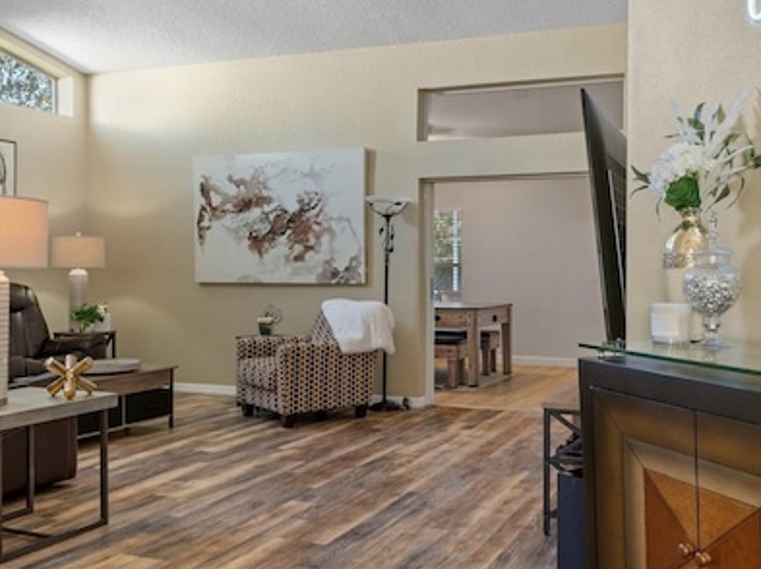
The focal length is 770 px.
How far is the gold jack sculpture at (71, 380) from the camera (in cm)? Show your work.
Edge pixels: (47, 387), (96, 387)
Physical size ≈ 20.5 cm
Size in the image = 96 - 47 = 49 px
Distance = focal length · physical size / size in the image = 770 · 20.5 / 49 = 322.1 cm
